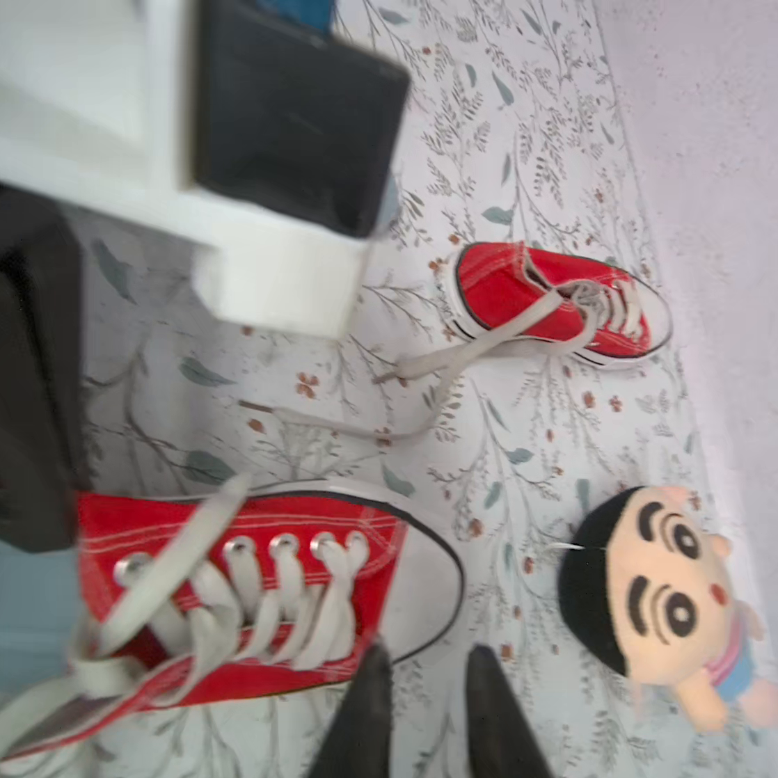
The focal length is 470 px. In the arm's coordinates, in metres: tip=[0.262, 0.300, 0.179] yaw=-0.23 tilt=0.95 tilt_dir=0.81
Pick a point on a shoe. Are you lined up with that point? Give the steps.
Shoe: pixel (227, 596)
Going straight down, the gripper lands at: (282, 629)
Offset right in the picture ~ -0.022 m
Offset up in the picture ~ 0.010 m
Picture right, in the arm's axes = (cos(yaw), sin(yaw)) = (cos(-0.23), sin(-0.23)) = (0.974, -0.228)
Picture up, in the arm's axes = (-sin(yaw), cos(yaw)) = (0.228, 0.974)
Move = offset right * picture right + offset up * picture up = -0.022 * (0.974, -0.228) + 0.010 * (0.228, 0.974) = (-0.019, 0.015) m
Target = tip + move = (0.262, 0.300) + (-0.019, 0.015) = (0.243, 0.315) m
Length of the move = sqrt((-0.019)**2 + 0.015**2) = 0.024 m
Lined up (within 0.02 m)? 0.024 >= 0.02, so no
